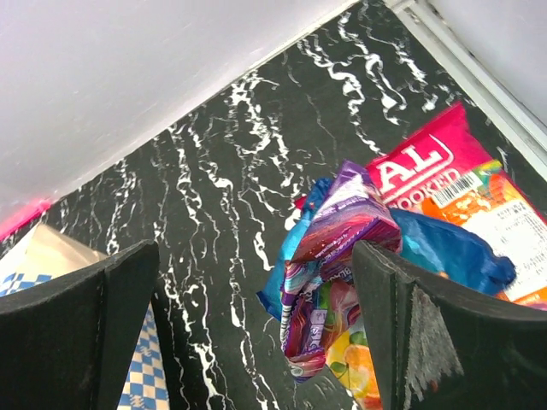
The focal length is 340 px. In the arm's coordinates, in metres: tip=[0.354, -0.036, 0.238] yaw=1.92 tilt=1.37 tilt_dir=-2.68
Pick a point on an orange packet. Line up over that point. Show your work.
Orange packet: at (483, 201)
Spot straight below the gripper: (286, 264)
Offset right in the image ~ 0.113 m
Offset up in the image ~ 0.064 m
Image right, in the arm's axes = (cos(yaw), sin(yaw)) = (cos(1.92), sin(1.92)) = (-0.342, 0.940)
Image up, in the arm's axes = (-sin(yaw), cos(yaw)) = (-0.940, -0.342)
Move = offset right * image right + offset up * image up = 0.113 * (-0.342, 0.940) + 0.064 * (-0.940, -0.342) = (-0.099, 0.084) m
Target = tip + move = (0.354, -0.036) + (-0.099, 0.084) = (0.255, 0.048) m
Distance to move = sqrt((-0.099)**2 + 0.084**2) = 0.130 m
Lined up already (within 0.02 m)? 0.130 >= 0.02, so no
